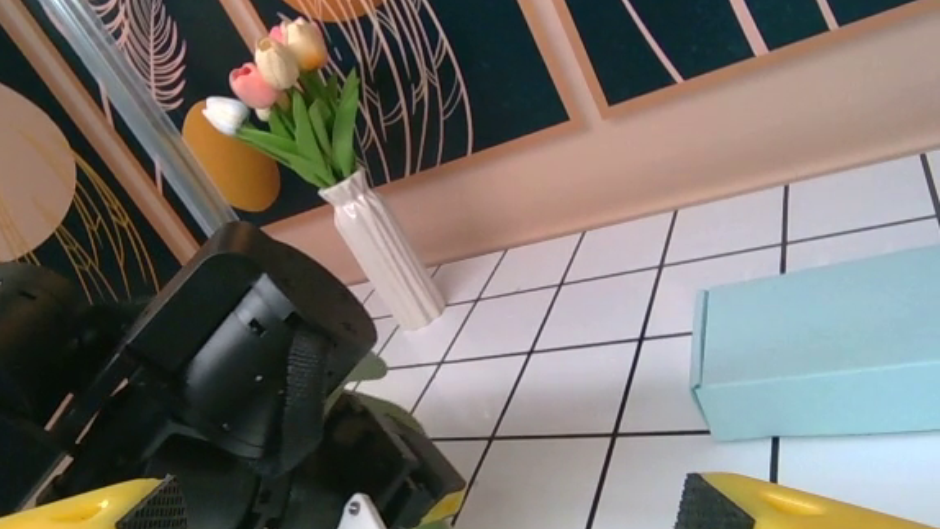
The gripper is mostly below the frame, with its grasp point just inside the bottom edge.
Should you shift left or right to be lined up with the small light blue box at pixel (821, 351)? Right.
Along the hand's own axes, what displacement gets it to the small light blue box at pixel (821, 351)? Right 22.2 cm; down 12.5 cm; forward 23.1 cm.
